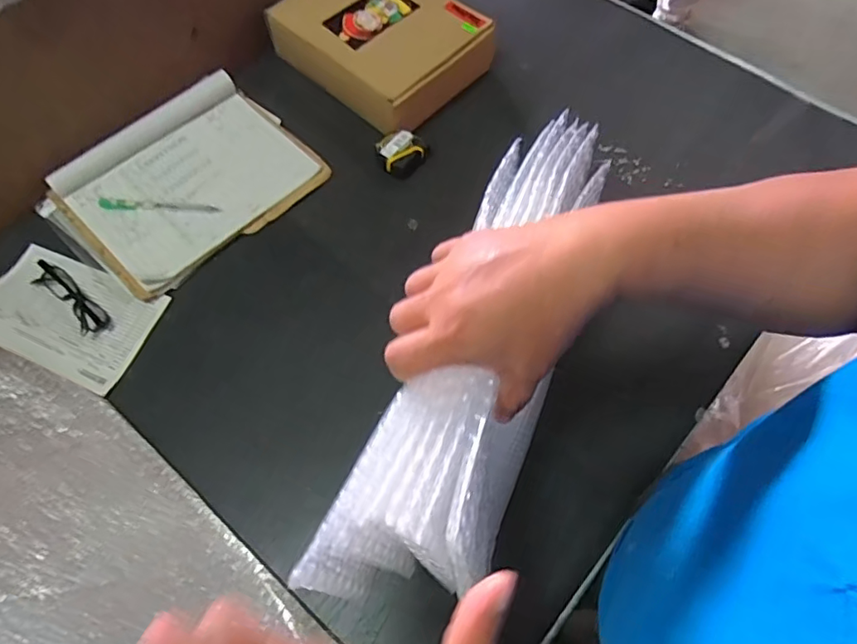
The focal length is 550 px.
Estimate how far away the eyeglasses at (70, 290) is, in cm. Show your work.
Opposite edges: (37, 262), (105, 329)
Actual size ≈ 11.8 cm
Size in pixels = √((105 − 37)² + (329 − 262)²) = 95 px
Distance from the camera = focal length × actual size ÷ size in pixels = 550 × 11.8 ÷ 95 = 68.3 cm
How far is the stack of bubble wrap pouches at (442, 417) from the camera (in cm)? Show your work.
Opposite edges: (593, 124), (350, 600)
Actual size ≈ 32.5 cm
Size in pixels = √((593 − 350)² + (600 − 124)²) = 534 px
Distance from the camera = focal length × actual size ÷ size in pixels = 550 × 32.5 ÷ 534 = 33.5 cm
